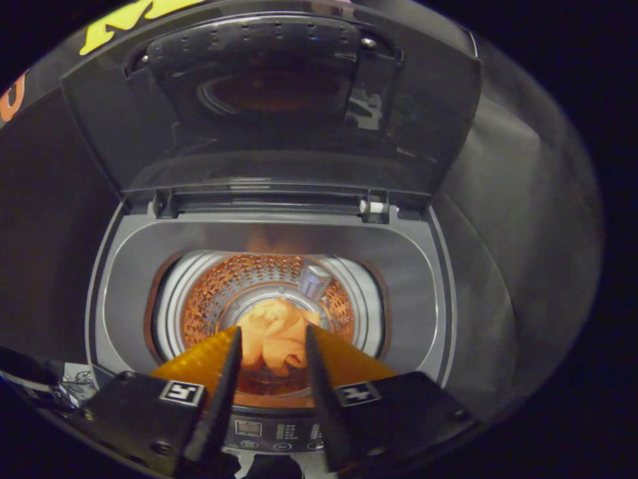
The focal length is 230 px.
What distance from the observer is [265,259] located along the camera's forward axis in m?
0.23

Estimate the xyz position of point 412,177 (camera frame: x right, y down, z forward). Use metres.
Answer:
(0.087, -0.064, 0.187)

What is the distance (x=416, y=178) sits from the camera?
187mm

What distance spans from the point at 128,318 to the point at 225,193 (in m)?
0.17

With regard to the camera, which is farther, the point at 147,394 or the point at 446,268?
the point at 446,268

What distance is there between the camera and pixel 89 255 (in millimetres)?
149

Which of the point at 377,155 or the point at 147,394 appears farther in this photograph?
the point at 377,155

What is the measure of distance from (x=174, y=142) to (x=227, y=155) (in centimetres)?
4.6

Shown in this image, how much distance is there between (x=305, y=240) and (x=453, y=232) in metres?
0.51

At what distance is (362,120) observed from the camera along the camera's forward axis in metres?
0.14

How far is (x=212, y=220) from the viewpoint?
0.18 m

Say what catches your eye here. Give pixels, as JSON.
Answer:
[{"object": "drum", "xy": [245, 281]}]

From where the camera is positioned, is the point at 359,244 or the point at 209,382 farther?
the point at 359,244

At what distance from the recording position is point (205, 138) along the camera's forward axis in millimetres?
136

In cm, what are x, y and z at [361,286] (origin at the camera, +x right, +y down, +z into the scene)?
(4.8, 5.7, 23.6)

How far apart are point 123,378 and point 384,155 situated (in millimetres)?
227

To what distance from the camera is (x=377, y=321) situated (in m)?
0.22

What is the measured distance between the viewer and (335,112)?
13.1 cm
